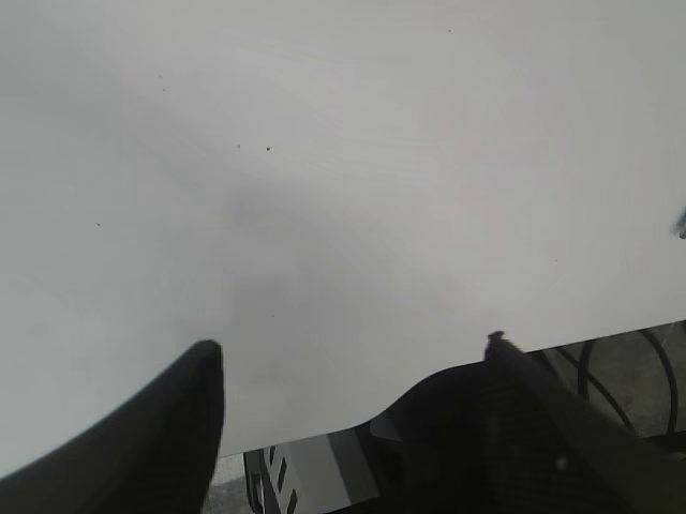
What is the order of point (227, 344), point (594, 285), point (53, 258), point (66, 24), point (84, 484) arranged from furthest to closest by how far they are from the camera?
point (594, 285), point (227, 344), point (53, 258), point (66, 24), point (84, 484)

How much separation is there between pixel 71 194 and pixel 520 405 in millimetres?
202

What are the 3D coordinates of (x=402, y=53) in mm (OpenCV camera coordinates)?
(27, -85, 242)

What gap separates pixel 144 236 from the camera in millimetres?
238

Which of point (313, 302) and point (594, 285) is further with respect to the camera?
point (594, 285)

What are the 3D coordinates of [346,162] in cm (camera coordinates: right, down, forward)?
(0.2, -3.7, 25.0)

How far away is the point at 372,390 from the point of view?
0.289m

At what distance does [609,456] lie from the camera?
0.074 meters

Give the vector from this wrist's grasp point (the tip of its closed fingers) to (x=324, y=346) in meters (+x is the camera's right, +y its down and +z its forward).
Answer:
(-0.012, 0.024, 0.154)

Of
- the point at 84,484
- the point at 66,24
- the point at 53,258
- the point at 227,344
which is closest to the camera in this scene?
the point at 84,484

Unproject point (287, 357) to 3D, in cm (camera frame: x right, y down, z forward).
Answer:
(-2.8, 6.0, 27.1)

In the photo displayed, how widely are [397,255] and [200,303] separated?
100 mm

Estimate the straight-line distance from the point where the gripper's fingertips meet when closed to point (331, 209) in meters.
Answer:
0.142

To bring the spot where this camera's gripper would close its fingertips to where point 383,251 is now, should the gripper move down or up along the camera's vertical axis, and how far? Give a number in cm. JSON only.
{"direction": "up", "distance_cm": 2.6}

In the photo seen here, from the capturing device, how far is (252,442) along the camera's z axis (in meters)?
0.281

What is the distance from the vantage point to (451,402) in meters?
0.321

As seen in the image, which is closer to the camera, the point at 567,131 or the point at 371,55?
the point at 371,55

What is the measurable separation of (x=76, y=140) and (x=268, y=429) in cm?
17.0

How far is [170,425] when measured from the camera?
0.088 m

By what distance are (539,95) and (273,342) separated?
0.181 m

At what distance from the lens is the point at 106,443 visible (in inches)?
3.06

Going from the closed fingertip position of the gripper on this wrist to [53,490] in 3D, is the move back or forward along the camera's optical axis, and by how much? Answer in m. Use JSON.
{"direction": "back", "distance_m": 0.055}

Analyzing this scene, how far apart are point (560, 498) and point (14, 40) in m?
0.235

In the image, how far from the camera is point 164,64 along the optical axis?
221 millimetres

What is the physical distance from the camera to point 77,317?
0.242m

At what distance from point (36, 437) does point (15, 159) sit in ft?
0.434

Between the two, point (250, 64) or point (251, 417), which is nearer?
point (250, 64)
